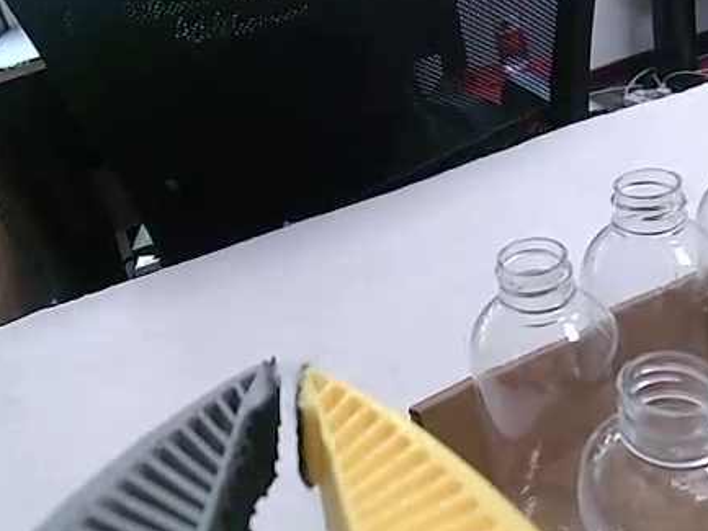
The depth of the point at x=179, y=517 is 9.4 cm.
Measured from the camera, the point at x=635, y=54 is 254.2 cm away.
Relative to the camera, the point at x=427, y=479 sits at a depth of 10.5 cm.
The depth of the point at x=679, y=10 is 234.6 cm.
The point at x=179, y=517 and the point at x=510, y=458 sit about 21.0 cm from each other.
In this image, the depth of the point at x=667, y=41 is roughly 242.9 cm.
